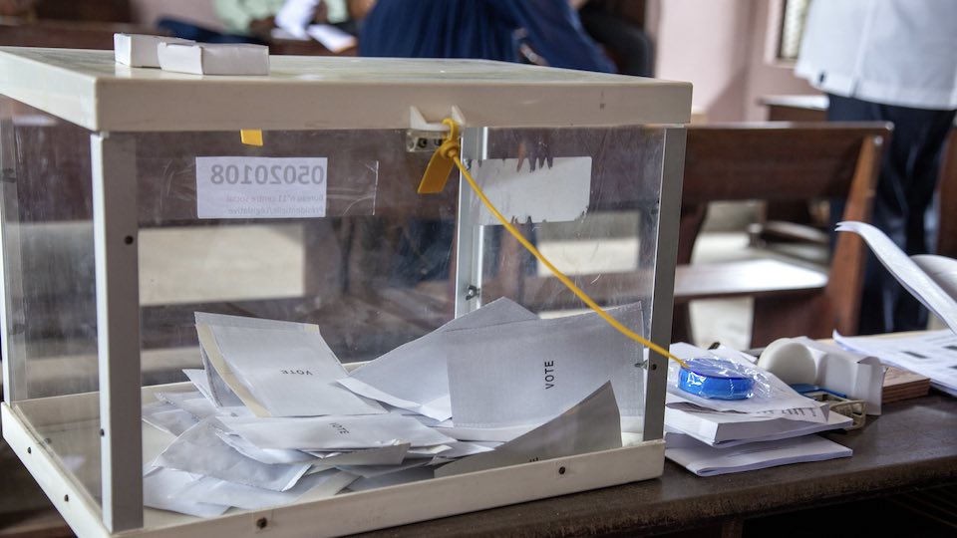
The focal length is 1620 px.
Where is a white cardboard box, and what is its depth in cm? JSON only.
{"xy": [214, 58], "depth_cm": 106.6}
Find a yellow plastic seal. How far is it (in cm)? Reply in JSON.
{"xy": [441, 179], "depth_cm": 116.4}
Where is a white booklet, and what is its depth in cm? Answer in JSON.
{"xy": [749, 453], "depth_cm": 129.2}
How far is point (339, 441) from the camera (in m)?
1.162
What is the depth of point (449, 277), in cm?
147.8
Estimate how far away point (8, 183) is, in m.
1.264
